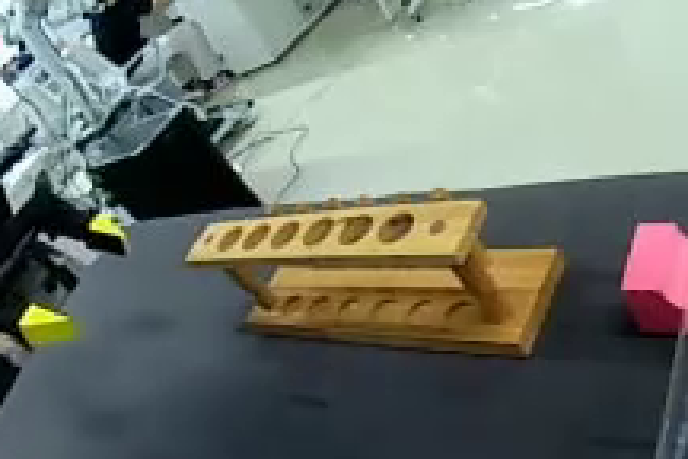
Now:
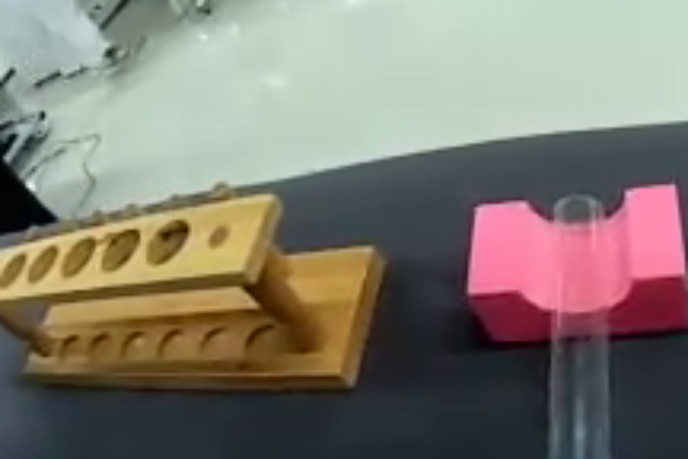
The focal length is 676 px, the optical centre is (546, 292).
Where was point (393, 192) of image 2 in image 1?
[578, 207]
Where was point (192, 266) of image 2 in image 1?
[414, 247]
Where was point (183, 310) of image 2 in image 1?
[396, 284]
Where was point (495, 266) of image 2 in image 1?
[646, 270]
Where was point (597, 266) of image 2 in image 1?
out of view
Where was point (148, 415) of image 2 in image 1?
[353, 365]
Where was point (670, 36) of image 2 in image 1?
out of view
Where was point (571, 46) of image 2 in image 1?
out of view
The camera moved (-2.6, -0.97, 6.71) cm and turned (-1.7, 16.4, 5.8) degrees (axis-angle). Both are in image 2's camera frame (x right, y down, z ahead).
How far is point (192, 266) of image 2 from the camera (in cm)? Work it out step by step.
In image 1: (414, 247)
Lens distortion: too large to triangulate
Estimated depth ≈ 21.6 cm
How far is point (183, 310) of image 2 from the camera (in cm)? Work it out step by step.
In image 1: (396, 284)
Lens distortion: too large to triangulate
Estimated depth ≈ 30.8 cm
